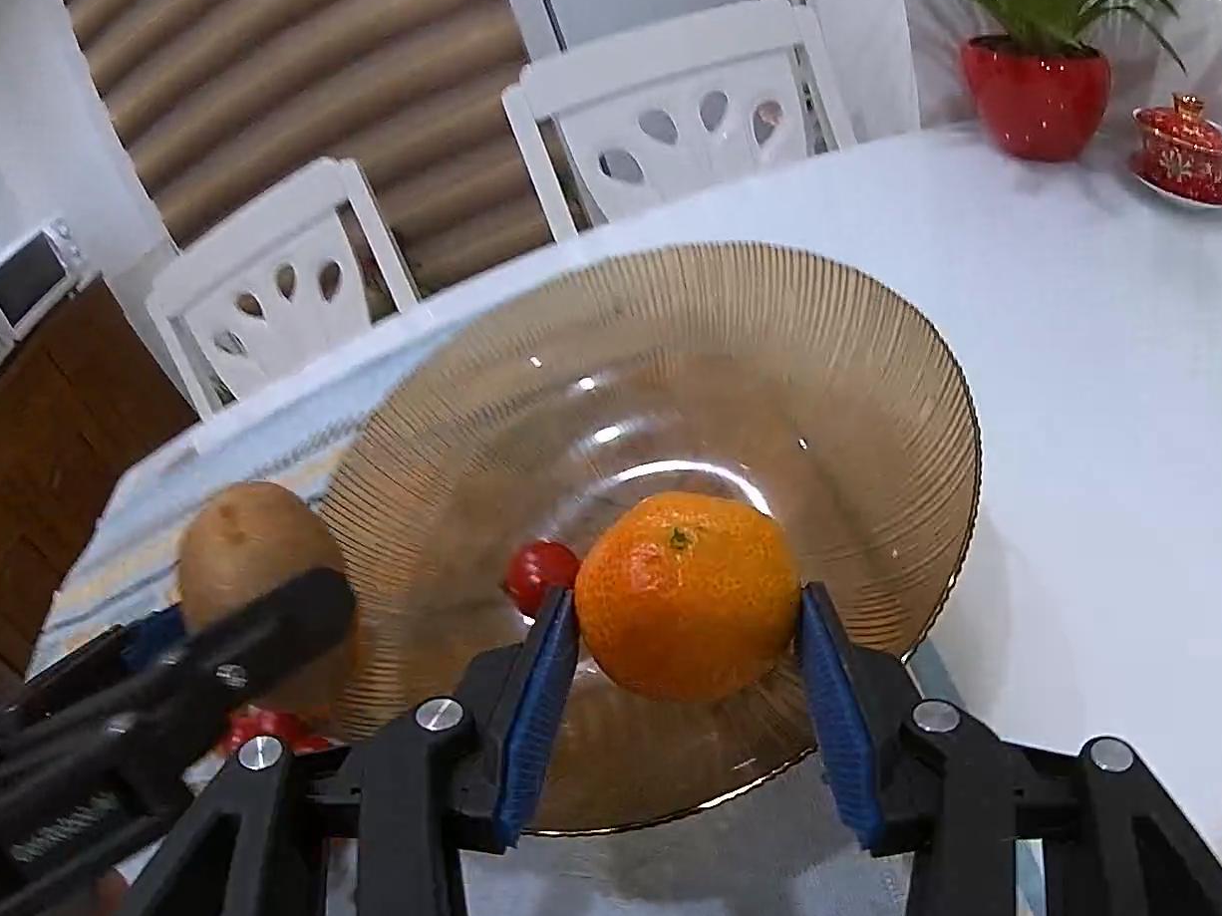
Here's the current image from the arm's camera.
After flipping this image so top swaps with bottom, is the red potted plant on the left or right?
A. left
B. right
B
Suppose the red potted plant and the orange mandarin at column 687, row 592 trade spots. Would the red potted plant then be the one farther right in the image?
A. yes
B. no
B
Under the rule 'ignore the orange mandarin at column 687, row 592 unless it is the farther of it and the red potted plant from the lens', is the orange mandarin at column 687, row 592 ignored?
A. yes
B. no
A
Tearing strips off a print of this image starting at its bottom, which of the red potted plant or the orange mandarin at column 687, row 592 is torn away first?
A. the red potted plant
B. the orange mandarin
B
